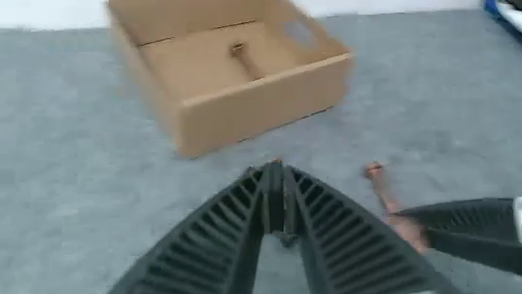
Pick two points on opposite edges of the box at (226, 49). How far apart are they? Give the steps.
True span: about 19.9 cm
Edges: (138, 83), (312, 18)
Span in pixels = sqrt((312 - 138)^2 + (83 - 18)^2) = 186 px
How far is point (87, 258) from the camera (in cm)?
31.1
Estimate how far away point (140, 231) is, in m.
0.333
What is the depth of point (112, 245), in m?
0.321
